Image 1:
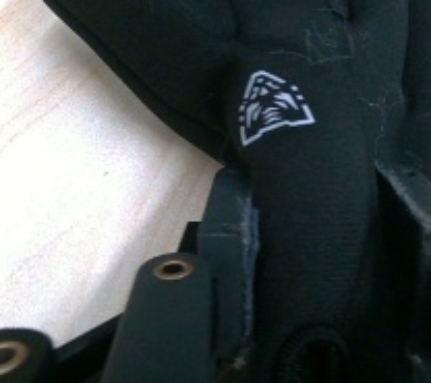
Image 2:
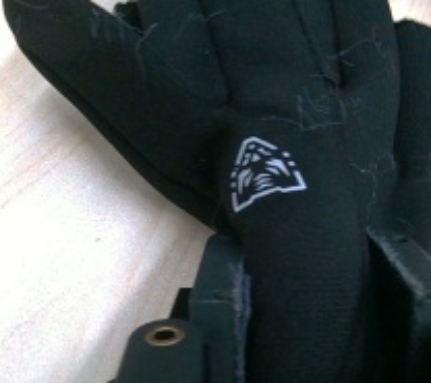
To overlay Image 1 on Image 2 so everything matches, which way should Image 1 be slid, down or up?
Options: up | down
down
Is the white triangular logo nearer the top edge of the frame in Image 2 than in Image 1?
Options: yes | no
no
